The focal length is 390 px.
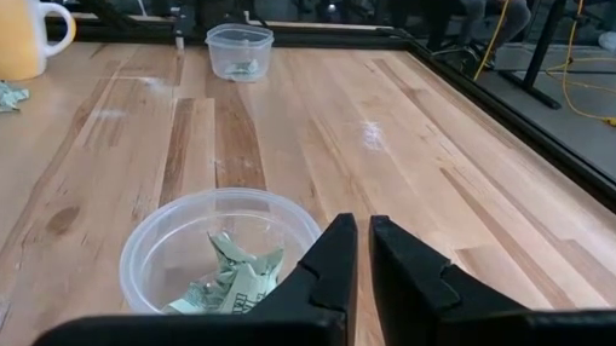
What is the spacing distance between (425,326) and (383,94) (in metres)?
0.53

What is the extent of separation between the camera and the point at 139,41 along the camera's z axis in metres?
0.66

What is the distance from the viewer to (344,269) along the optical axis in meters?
0.07

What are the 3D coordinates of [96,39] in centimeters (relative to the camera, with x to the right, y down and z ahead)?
(-34.1, -21.6, 64.4)

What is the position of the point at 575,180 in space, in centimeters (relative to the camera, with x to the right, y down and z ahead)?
(28.6, 0.9, 40.3)

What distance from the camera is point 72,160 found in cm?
36.8

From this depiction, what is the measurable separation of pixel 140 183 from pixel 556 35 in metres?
4.16

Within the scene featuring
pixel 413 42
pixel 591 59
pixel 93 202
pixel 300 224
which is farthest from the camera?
pixel 591 59

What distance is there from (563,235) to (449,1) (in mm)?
2386

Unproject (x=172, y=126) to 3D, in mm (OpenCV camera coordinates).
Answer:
(-147, -51, 435)

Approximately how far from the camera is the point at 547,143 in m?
0.44

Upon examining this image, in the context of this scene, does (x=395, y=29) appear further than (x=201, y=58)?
Yes

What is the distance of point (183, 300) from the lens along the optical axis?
0.741 ft

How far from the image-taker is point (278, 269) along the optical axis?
0.24 m

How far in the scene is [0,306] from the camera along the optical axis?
0.24 m

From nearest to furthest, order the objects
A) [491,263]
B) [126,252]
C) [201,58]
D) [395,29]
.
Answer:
1. [126,252]
2. [491,263]
3. [201,58]
4. [395,29]

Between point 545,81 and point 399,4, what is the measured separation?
5.259ft

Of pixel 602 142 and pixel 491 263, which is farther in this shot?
pixel 602 142

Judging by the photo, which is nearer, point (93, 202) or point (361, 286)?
point (361, 286)

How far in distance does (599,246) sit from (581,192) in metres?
0.08

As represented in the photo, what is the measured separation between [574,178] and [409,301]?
42.9 cm

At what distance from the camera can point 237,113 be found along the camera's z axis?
476mm

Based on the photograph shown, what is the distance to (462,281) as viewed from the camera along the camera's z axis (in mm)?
67
